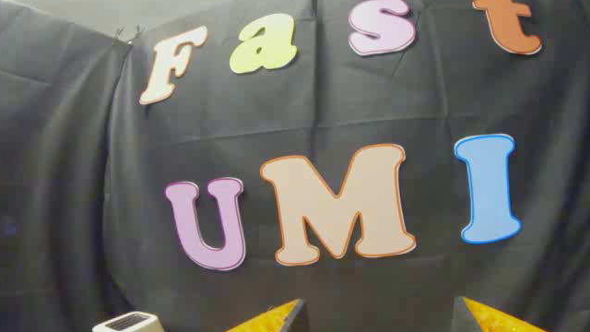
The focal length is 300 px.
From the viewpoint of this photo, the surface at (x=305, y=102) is 78.4 cm away.
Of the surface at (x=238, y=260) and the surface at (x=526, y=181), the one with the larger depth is the surface at (x=238, y=260).
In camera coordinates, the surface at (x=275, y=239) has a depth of 76.5 cm.
